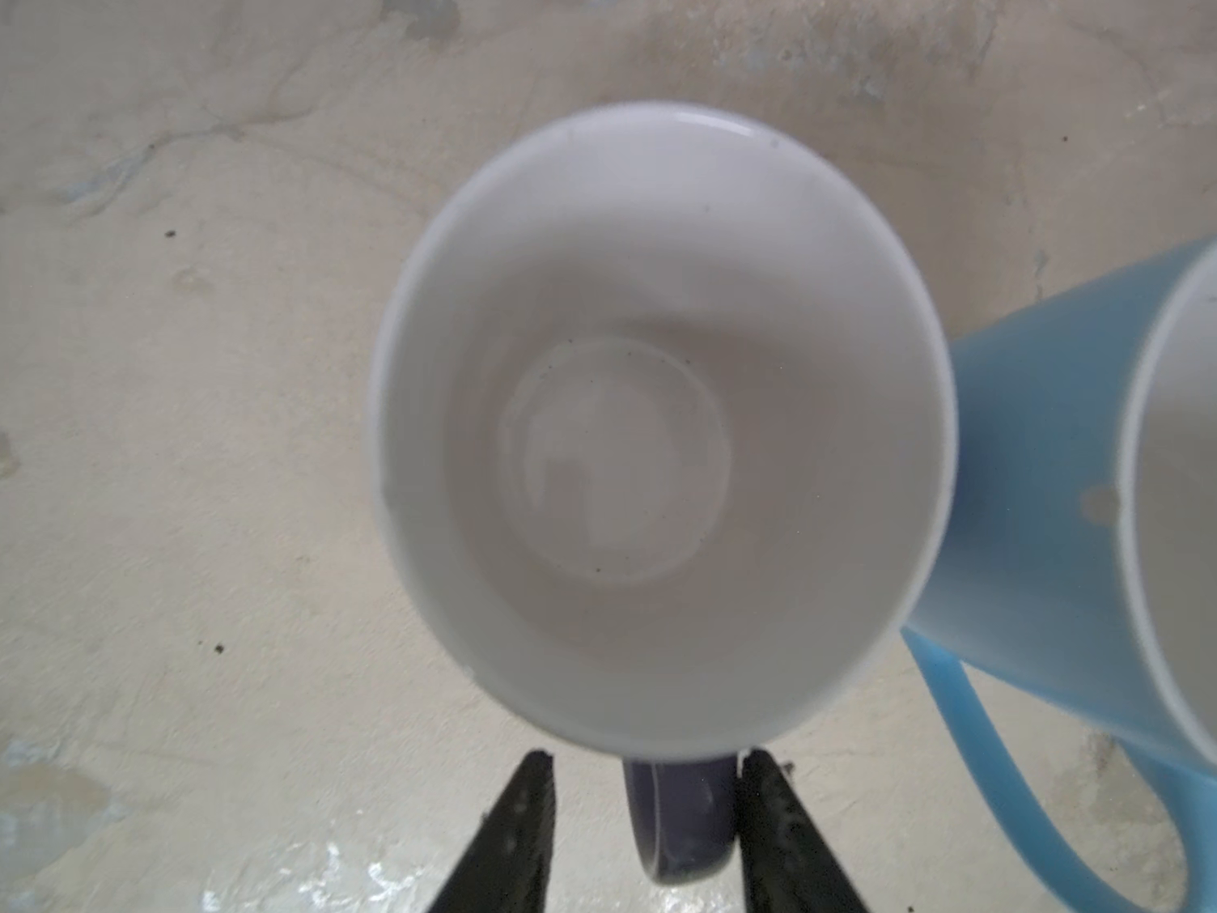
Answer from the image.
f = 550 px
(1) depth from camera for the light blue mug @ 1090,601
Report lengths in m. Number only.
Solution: 0.08
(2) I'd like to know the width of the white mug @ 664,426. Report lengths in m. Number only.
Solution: 0.09
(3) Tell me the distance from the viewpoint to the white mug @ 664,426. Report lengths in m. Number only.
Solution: 0.17
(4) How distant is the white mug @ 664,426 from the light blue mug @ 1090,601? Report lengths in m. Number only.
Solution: 0.11
